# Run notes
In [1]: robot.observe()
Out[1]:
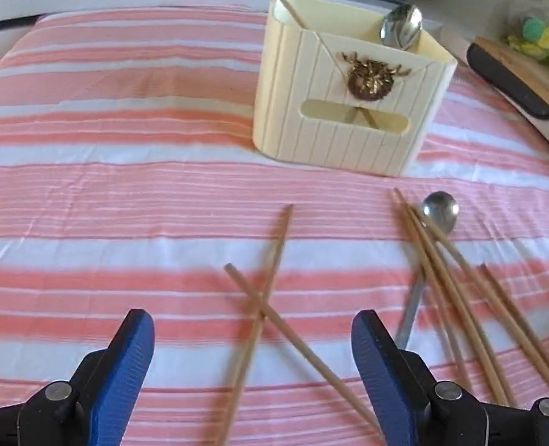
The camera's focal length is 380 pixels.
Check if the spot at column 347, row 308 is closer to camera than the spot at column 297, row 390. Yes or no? No.
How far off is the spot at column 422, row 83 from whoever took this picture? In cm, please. It's roughly 27.4 cm from the lens.
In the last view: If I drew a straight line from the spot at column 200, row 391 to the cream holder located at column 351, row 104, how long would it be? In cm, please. 23.9 cm
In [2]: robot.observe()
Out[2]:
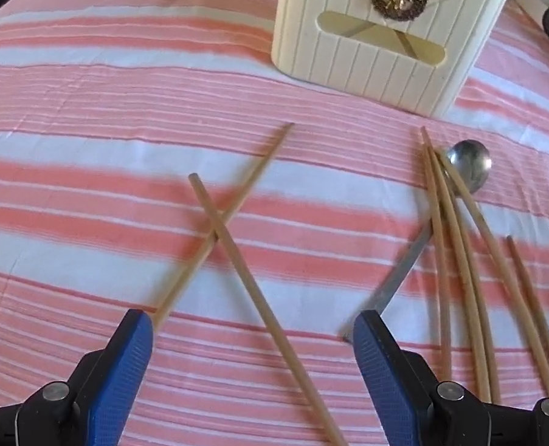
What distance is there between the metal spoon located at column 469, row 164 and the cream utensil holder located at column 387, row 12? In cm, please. I'd say 11.9 cm.
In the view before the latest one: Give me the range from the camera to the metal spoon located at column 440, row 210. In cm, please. I'd say 30.1 cm.
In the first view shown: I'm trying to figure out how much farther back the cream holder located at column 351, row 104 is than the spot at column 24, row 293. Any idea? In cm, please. The cream holder located at column 351, row 104 is farther by 9.3 cm.
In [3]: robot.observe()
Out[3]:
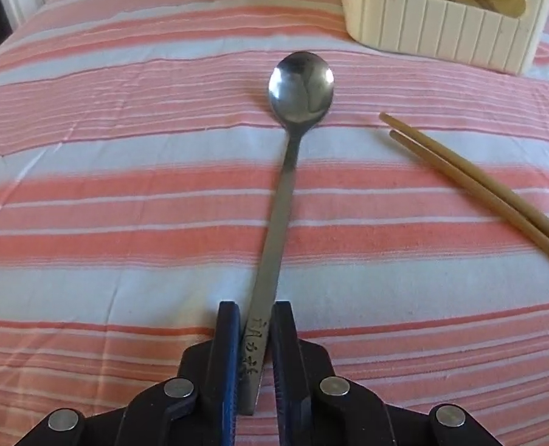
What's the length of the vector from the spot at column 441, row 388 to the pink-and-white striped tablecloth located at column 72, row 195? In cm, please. Around 17.5 cm.
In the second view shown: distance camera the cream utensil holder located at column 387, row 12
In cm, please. Roughly 21.8 cm.
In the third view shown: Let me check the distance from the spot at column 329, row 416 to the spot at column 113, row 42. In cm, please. roughly 29.6 cm
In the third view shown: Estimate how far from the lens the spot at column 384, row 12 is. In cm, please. Maybe 22.2 cm.
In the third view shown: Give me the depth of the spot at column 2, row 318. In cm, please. Roughly 12.0 cm.
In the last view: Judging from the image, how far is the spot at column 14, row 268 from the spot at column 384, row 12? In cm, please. Estimated: 26.6 cm.
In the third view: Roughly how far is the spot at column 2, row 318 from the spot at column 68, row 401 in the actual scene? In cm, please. About 4.9 cm.
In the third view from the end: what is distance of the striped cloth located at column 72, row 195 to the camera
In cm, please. Roughly 26.2 cm.
